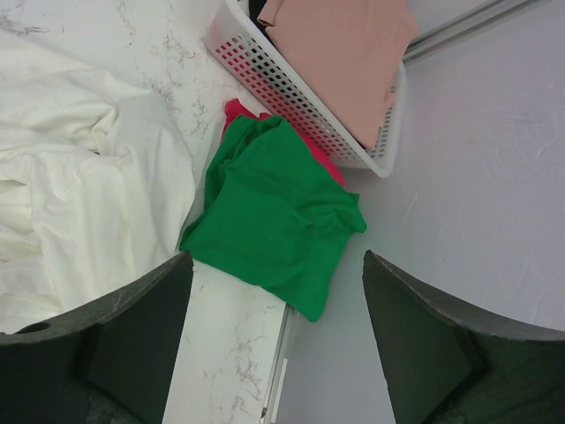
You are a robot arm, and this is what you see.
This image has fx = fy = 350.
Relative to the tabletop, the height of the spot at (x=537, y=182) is 28.0 centimetres.
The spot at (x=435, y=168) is 16.2 centimetres above the tabletop.
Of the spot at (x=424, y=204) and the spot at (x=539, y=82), the spot at (x=424, y=204) is lower.
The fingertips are 24.0 centimetres off the tabletop.
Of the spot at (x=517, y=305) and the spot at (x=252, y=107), the spot at (x=252, y=107) is lower.
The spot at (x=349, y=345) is 5.9 centimetres above the tabletop.
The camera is 35.0 centimetres above the tabletop.
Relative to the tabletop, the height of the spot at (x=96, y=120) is 0.0 centimetres.
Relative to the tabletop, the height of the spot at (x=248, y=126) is 4.2 centimetres.
